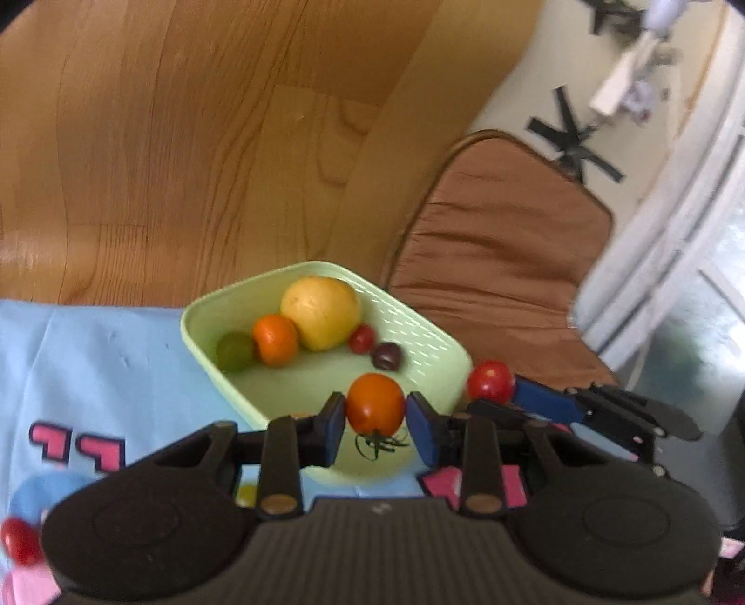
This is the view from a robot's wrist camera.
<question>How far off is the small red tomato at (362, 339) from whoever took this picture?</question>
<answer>298 millimeters.</answer>
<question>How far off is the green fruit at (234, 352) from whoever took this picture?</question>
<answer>231 millimeters.</answer>
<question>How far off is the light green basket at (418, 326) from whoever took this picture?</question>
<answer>300 millimeters.</answer>
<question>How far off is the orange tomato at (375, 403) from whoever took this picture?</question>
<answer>143 millimeters.</answer>
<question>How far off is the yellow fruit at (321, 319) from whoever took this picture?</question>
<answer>259 millimeters.</answer>
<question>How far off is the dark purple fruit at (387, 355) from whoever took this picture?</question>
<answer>292 millimeters.</answer>
